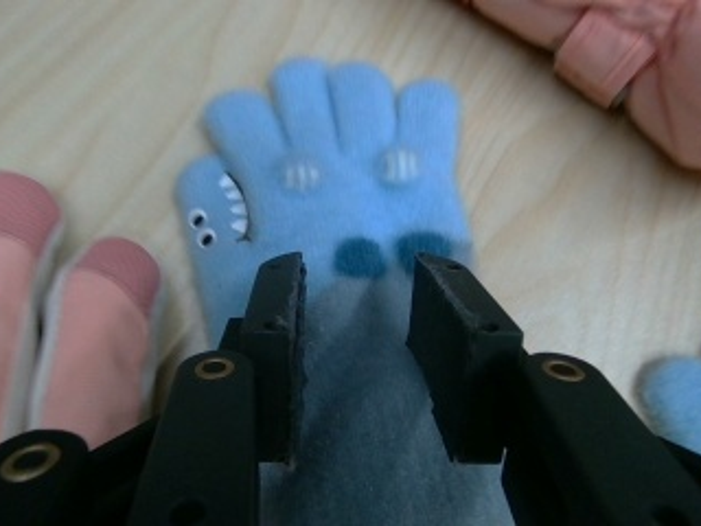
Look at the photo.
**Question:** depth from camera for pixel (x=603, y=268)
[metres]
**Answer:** 0.137

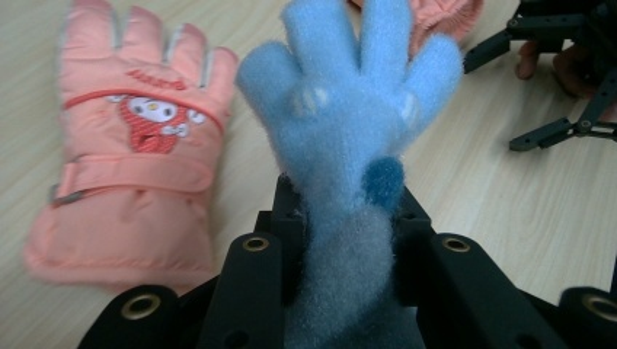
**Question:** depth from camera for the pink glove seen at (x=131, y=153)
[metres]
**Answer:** 0.171

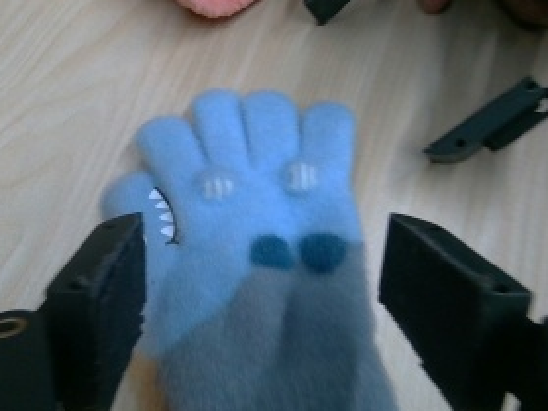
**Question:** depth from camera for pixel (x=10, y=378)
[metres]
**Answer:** 0.051

